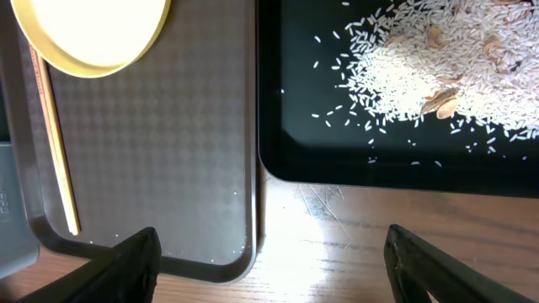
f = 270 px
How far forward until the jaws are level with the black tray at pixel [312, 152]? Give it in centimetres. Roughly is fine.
15 centimetres
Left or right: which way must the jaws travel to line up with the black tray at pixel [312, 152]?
right
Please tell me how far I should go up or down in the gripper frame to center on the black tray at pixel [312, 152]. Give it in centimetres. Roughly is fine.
down: 3 centimetres
